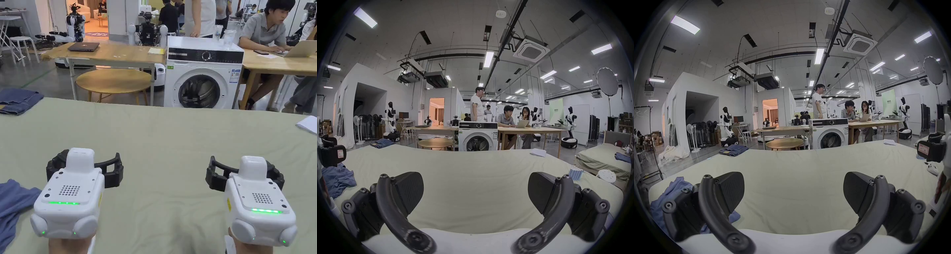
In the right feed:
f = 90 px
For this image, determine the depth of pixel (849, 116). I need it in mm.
2061 millimeters
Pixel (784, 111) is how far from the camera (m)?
6.261 meters
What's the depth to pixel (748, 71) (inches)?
145.7 inches
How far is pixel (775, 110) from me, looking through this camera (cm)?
660.2 centimeters
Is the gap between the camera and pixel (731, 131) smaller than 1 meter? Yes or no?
no
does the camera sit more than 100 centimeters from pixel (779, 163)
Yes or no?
no
